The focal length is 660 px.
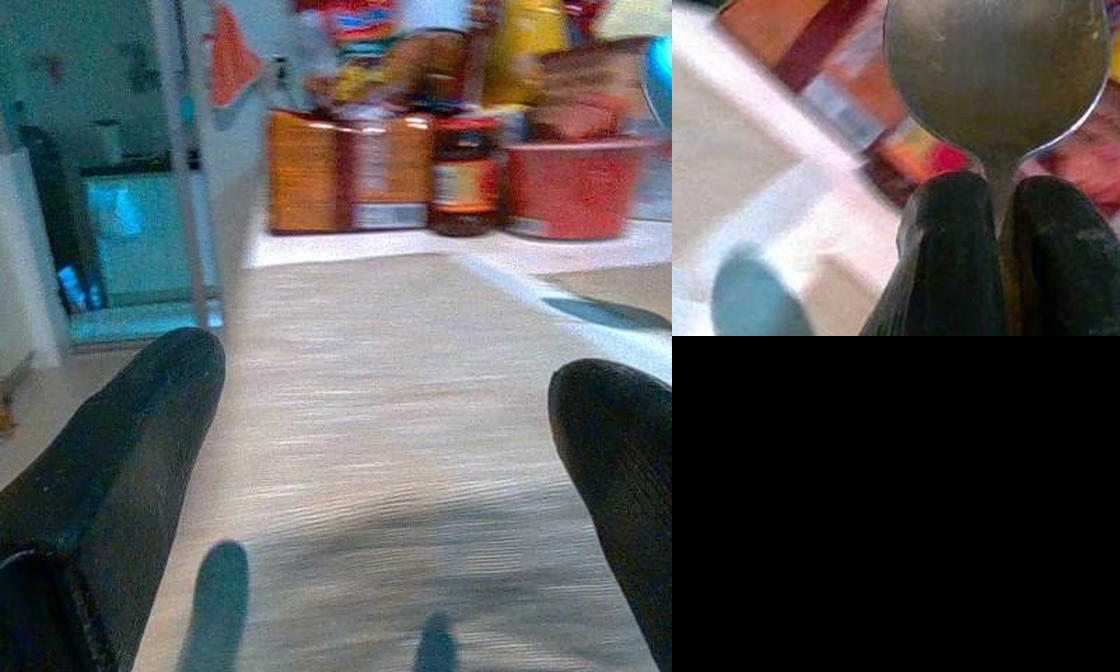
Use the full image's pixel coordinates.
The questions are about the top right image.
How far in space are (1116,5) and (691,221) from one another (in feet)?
1.09

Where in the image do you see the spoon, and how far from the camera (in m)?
(995, 28), 0.120 m

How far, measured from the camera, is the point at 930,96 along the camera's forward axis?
0.12 meters

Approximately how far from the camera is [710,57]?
0.36 metres

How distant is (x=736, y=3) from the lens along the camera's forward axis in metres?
0.48

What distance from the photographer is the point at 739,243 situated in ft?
0.66

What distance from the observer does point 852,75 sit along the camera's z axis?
1.493ft

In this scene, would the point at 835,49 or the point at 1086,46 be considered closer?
the point at 1086,46

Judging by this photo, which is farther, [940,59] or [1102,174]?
[1102,174]

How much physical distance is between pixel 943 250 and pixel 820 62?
0.40m

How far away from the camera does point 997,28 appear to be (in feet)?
0.39

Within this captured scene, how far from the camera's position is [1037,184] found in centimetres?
9.2

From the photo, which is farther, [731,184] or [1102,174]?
[1102,174]

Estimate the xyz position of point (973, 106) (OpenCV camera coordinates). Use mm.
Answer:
(14, -11, 120)

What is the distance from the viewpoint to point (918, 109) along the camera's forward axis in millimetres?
121

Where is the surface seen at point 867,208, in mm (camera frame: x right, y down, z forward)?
(-14, 20, 330)

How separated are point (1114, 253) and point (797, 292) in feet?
0.47
